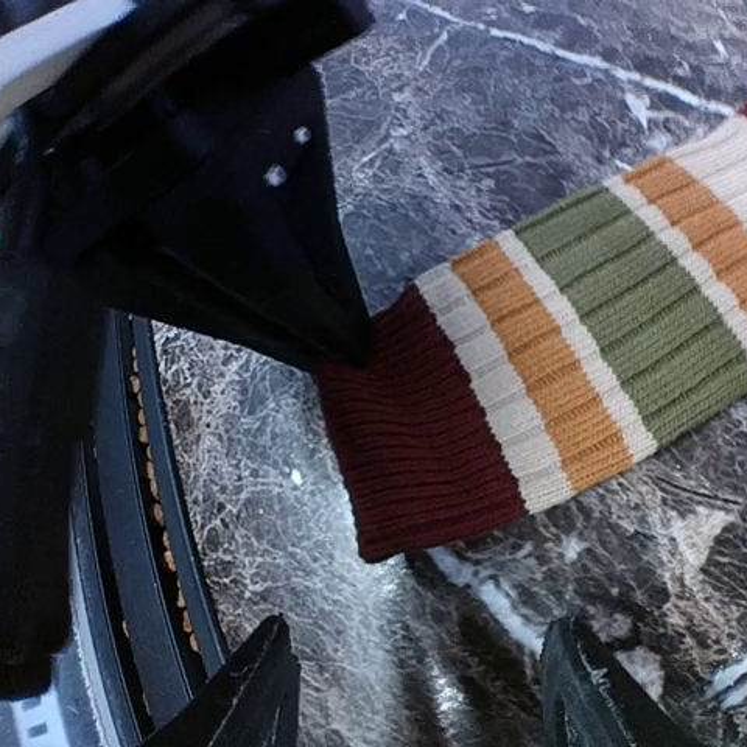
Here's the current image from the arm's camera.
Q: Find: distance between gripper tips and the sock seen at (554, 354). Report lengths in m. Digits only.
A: 0.077
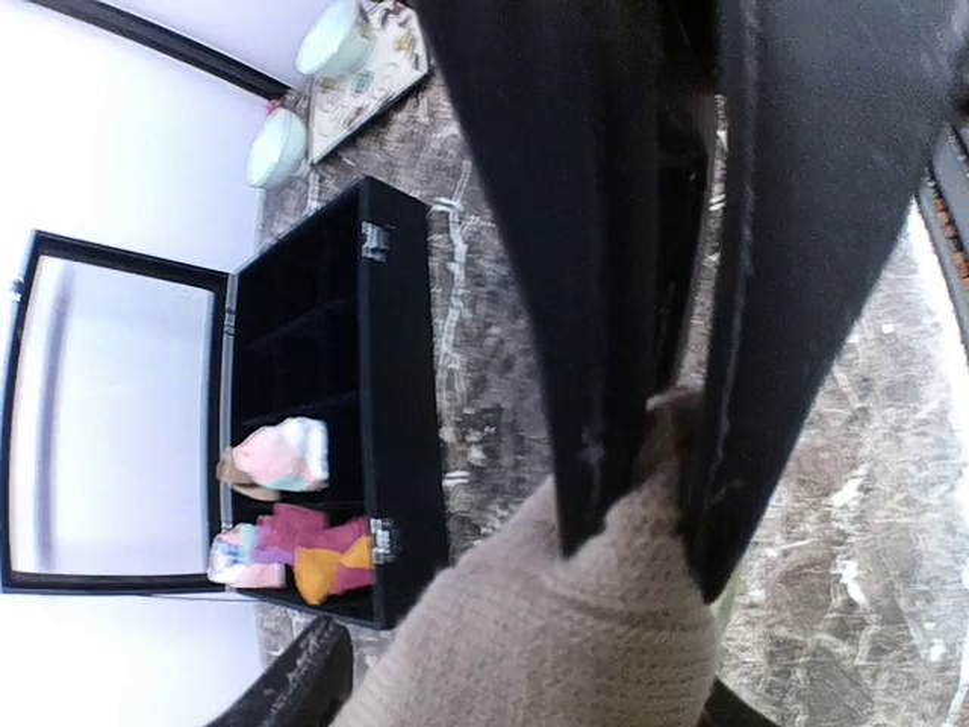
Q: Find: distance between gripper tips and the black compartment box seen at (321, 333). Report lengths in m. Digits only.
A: 0.394
